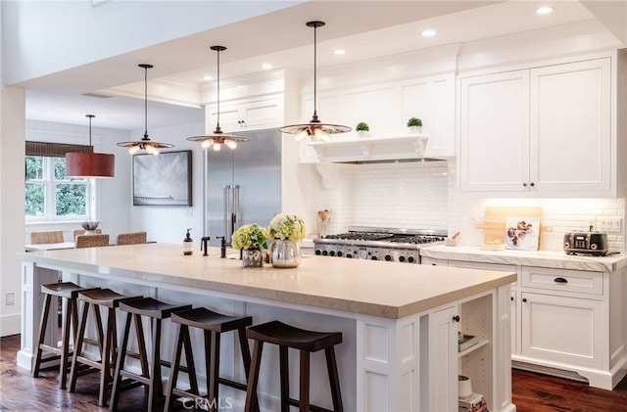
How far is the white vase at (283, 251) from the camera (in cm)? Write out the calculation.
Endpoints: (270, 253), (300, 253)
Actual size ≈ 18.4 cm
Size in the image = 300 − 270 = 30 px
Focal length ≈ 560 px
Depth = focal length × actual size / size in the image = 560 × 18.4 / 30 = 343.5 cm
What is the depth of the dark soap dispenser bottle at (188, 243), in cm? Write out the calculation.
Endpoints: (188, 228), (188, 255)
Actual size ≈ 19.9 cm
Size in the image = 255 − 228 = 27 px
Depth = focal length × actual size / size in the image = 560 × 19.9 / 27 = 412.7 cm
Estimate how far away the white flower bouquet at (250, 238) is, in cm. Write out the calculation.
Endpoints: (231, 237), (268, 237)
Actual size ≈ 22.8 cm
Size in the image = 268 − 231 = 37 px
Depth = focal length × actual size / size in the image = 560 × 22.8 / 37 = 345.1 cm
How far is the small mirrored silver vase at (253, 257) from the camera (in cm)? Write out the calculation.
Endpoints: (241, 258), (265, 258)
Actual size ≈ 14.7 cm
Size in the image = 265 − 241 = 24 px
Depth = focal length × actual size / size in the image = 560 × 14.7 / 24 = 343.0 cm
